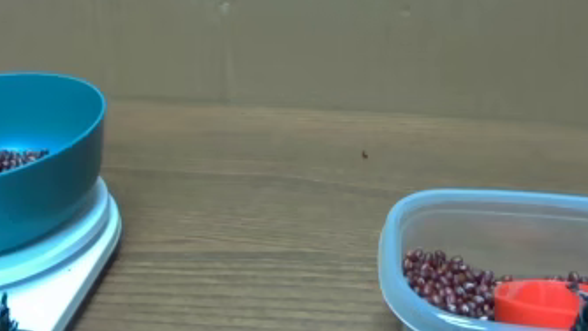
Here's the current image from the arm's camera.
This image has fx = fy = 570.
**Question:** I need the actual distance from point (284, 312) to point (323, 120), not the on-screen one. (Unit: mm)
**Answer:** They're about 283 mm apart.

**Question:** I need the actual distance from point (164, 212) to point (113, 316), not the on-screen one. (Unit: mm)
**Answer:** They're about 115 mm apart.

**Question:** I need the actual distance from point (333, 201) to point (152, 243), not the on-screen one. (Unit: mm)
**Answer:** They're about 147 mm apart.

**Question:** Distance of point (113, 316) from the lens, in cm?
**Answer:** The depth is 35.7 cm.

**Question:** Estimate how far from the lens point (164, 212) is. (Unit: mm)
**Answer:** Depth: 458 mm.

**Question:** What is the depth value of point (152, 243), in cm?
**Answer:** About 42.1 cm.

